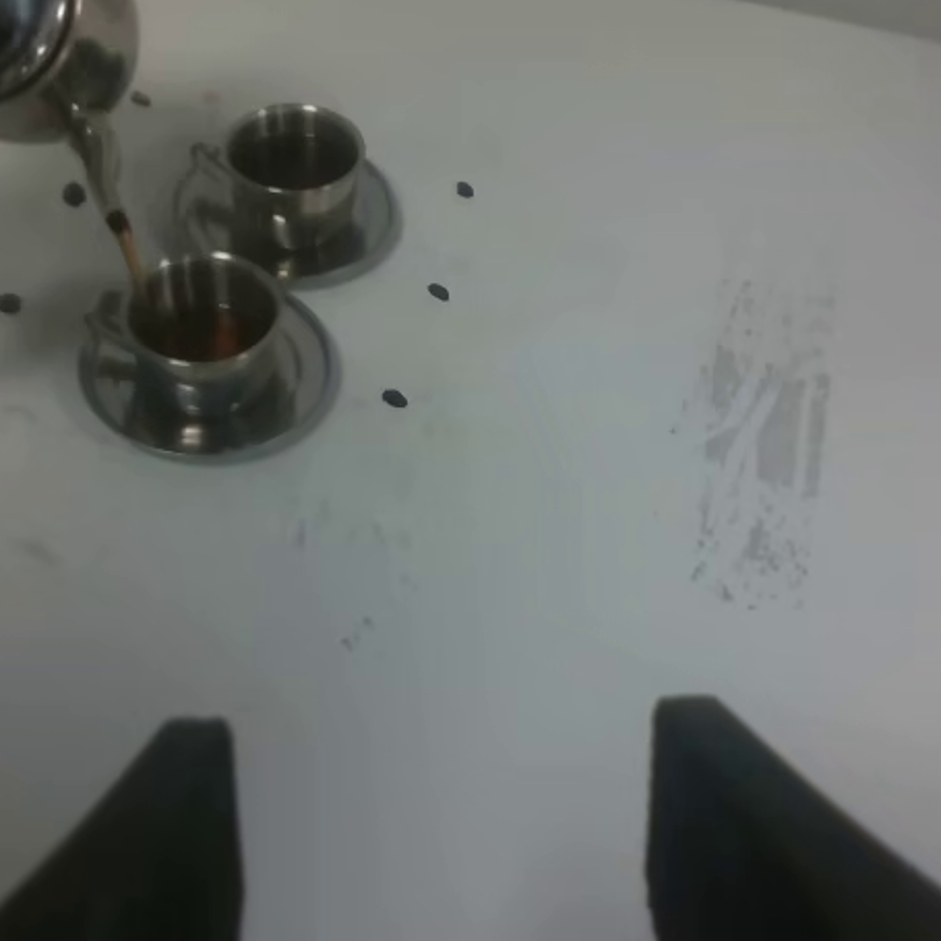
Query: Point to the stainless steel teapot, then give the depth in centimeters.
Result: (15,32), 36 centimeters
